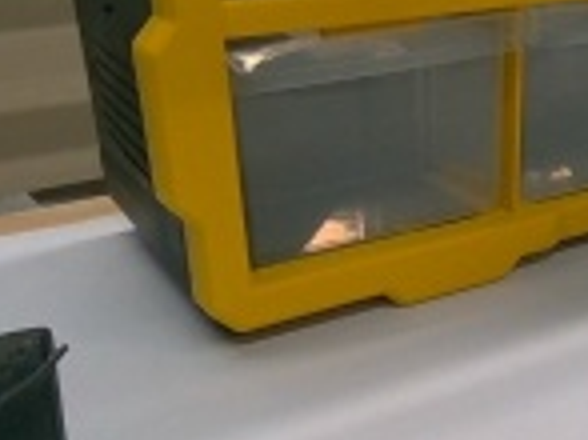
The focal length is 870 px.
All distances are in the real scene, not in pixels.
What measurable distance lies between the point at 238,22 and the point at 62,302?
15.0 cm

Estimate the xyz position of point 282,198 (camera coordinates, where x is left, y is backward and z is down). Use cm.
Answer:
(0.4, -31.6, -0.7)

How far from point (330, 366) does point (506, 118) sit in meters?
0.123

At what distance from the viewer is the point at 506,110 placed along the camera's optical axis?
341mm

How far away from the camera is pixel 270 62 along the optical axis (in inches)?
11.30

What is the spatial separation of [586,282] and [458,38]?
4.45 inches

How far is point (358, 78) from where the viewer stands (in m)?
0.303

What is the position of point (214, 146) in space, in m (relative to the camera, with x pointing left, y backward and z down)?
(0.025, -0.287, -0.023)

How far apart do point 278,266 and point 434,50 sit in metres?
0.095

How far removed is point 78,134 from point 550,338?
126.2 centimetres

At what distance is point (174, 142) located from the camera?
0.282 meters

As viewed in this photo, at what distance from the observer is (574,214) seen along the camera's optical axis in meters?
0.364

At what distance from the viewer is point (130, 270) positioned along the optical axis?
1.291 feet

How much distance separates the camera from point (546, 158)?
0.361 m

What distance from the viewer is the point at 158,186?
29.6 cm

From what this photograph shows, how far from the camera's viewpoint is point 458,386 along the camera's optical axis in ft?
0.922

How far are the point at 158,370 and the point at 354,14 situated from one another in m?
0.139

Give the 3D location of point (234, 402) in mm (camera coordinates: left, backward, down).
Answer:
(19, -285, 60)
